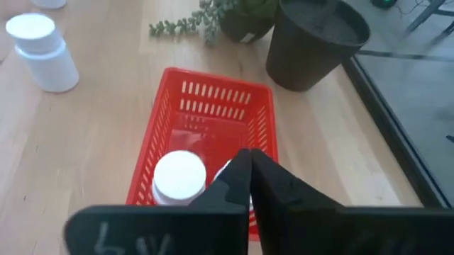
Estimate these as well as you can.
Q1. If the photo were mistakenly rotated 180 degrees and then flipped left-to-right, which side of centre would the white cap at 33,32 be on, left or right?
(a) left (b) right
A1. (a) left

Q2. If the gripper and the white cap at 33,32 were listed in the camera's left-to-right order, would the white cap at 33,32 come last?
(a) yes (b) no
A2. (b) no

